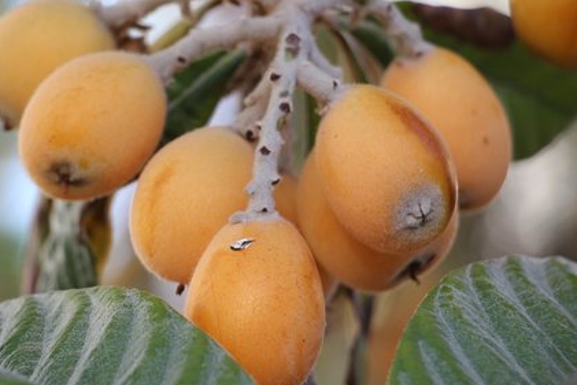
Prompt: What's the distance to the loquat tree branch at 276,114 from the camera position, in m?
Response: Approximately 0.469 m.

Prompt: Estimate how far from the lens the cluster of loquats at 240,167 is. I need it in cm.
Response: Approximately 47.1 cm.

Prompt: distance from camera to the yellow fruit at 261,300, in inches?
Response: Approximately 16.5 in.

